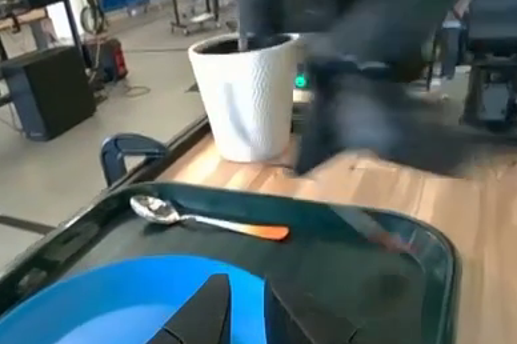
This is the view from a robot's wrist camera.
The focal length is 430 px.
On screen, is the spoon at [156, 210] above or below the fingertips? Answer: Above.
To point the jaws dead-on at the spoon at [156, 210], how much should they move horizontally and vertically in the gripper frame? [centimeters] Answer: 7.2 cm to the left, then 9.8 cm down.
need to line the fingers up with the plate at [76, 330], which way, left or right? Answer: Left.
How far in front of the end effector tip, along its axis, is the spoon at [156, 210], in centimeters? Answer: 35.7 cm.
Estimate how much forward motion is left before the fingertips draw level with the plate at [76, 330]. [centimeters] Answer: 19.1 cm.
